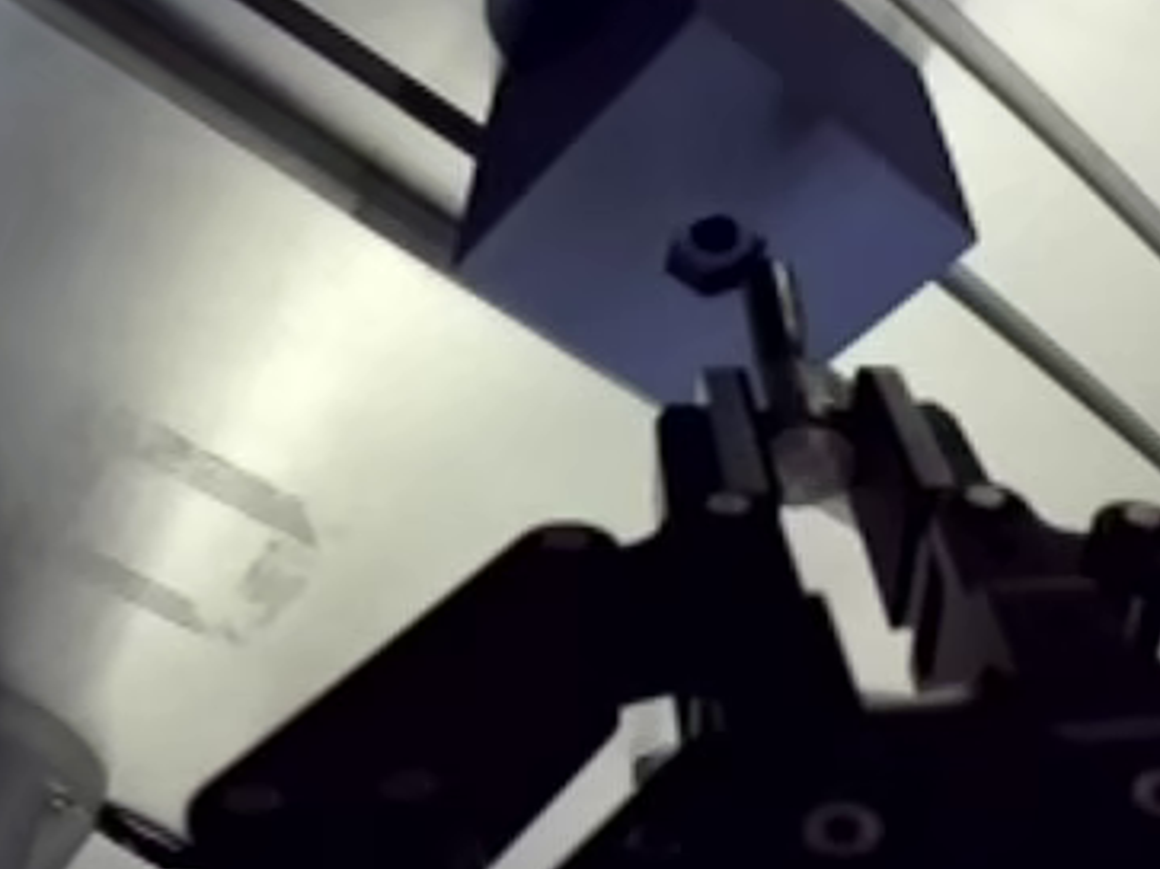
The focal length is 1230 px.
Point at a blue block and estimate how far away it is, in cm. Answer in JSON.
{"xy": [675, 68], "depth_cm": 21.2}
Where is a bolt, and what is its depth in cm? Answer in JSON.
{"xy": [778, 340], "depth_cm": 18.8}
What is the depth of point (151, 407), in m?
0.358
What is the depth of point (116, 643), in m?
0.444
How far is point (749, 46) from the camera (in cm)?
21.2
